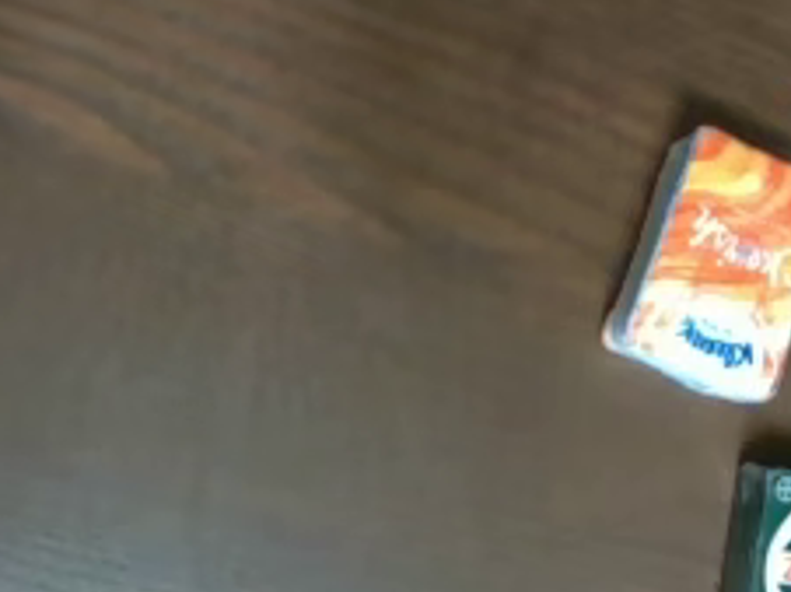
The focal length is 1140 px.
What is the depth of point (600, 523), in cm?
36.9
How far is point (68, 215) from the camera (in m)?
0.335
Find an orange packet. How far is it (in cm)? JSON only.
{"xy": [701, 324], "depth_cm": 34.9}
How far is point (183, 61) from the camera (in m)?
0.344
